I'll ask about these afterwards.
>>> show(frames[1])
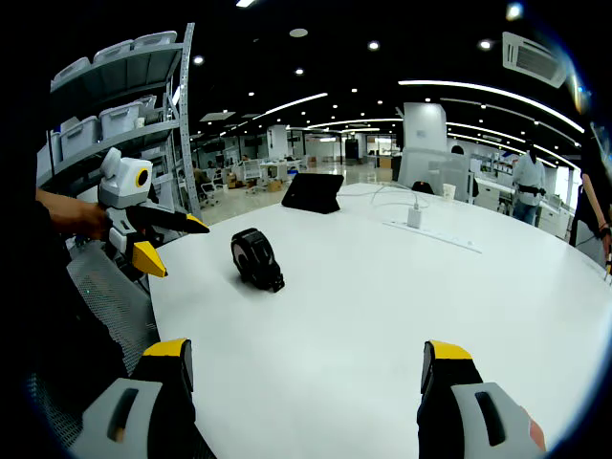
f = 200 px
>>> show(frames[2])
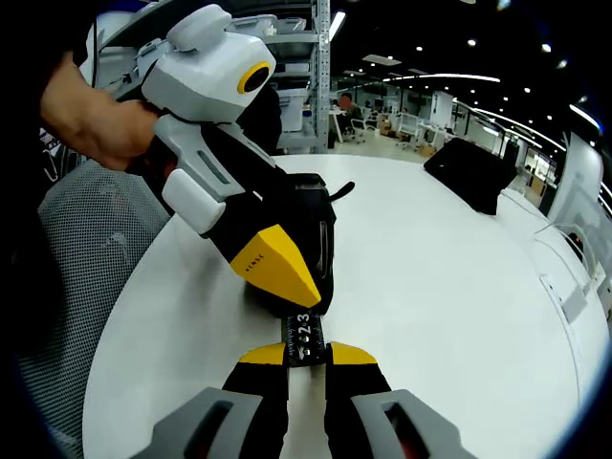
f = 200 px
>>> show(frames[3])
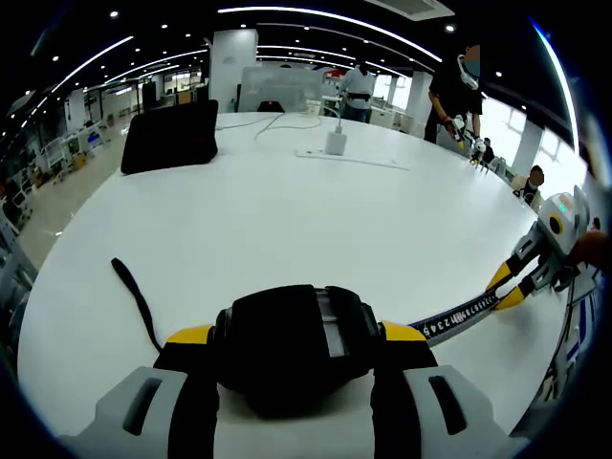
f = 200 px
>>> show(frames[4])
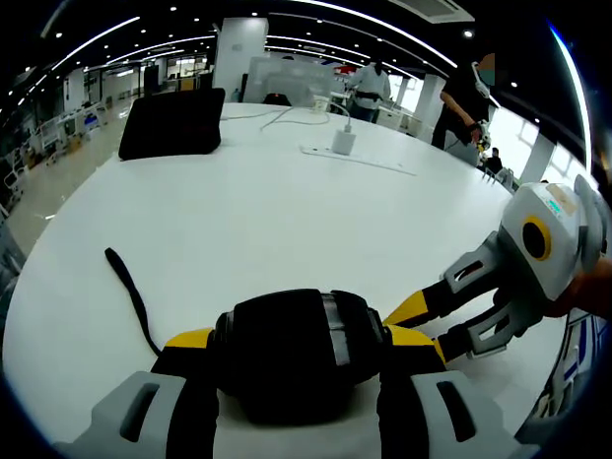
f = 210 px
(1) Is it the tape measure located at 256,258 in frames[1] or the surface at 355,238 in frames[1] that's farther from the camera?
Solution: the surface at 355,238 in frames[1]
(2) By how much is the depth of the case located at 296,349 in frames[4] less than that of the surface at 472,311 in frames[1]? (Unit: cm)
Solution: 15.1 centimeters
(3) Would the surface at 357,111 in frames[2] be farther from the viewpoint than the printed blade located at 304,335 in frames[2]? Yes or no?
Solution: yes
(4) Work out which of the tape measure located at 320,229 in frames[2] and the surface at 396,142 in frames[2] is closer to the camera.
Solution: the tape measure located at 320,229 in frames[2]
